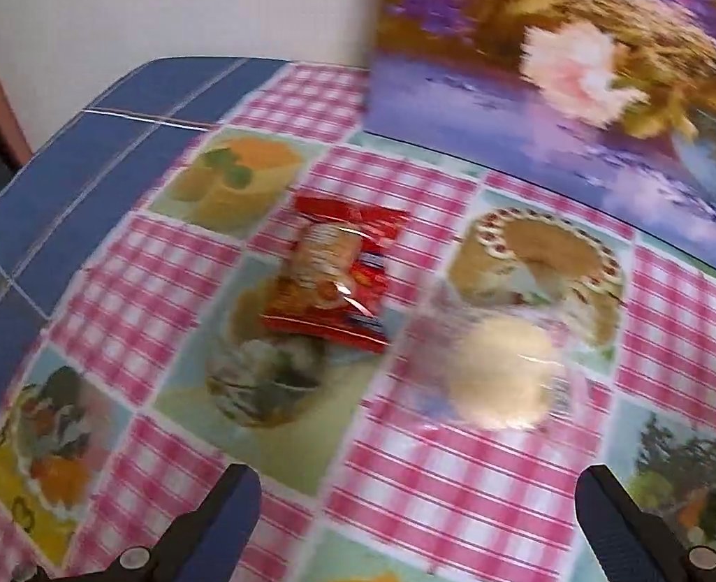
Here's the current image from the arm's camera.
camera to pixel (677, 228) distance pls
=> It's roughly 25.5 centimetres from the lens.
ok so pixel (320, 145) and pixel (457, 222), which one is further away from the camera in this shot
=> I think pixel (320, 145).
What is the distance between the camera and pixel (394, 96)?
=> About 32.0 centimetres from the camera.
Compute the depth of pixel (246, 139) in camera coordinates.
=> I'd say 36.6 centimetres.
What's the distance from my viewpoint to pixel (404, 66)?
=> Approximately 30.1 centimetres.
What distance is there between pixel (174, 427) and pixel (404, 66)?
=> It's about 29.6 centimetres.
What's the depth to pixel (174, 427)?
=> 22.1 centimetres.
